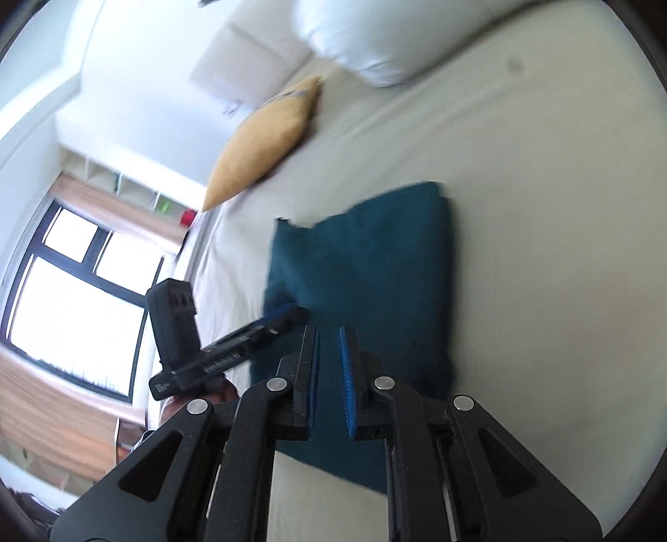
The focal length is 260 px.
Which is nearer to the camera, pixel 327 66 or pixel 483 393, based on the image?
pixel 483 393

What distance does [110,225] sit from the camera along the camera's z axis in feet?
6.073

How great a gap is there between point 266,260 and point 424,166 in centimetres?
31.3

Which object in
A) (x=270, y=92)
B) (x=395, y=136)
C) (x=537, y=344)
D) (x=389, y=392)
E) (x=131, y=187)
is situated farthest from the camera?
(x=131, y=187)

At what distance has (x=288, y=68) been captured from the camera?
1.239 metres

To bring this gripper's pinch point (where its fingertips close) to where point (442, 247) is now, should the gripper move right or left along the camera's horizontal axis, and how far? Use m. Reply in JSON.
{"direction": "right", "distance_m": 0.086}

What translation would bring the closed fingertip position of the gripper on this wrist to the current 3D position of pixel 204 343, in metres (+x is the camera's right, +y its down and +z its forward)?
(-0.305, 0.154, 0.442)

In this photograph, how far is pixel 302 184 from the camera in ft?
1.521

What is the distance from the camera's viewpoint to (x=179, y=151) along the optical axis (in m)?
1.700

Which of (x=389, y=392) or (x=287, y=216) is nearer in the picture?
(x=389, y=392)

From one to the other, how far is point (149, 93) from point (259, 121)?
1793mm

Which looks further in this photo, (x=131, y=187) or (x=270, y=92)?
(x=131, y=187)

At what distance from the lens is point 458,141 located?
22.0cm

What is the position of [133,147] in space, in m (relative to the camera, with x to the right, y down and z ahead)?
(-1.557, -0.967, 1.469)

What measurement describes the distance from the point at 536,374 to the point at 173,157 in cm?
229.7

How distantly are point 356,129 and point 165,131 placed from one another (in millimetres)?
2017

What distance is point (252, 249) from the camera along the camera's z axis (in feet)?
1.738

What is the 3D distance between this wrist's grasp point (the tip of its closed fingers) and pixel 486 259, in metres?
0.131

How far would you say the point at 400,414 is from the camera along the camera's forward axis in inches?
2.44

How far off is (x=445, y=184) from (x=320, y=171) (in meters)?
0.260

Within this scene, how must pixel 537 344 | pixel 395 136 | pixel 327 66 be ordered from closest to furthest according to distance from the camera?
pixel 537 344, pixel 395 136, pixel 327 66

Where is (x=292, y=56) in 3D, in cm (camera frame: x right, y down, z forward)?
(-21.0, -128.0, 116.0)

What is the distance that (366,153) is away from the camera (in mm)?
341

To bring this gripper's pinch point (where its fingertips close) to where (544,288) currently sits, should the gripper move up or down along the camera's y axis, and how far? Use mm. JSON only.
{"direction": "up", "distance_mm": 23}

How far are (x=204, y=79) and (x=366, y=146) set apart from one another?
68.23 inches

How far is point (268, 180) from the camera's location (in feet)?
2.122

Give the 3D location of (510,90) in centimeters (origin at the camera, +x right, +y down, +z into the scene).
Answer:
(20.1, -19.4, 17.6)
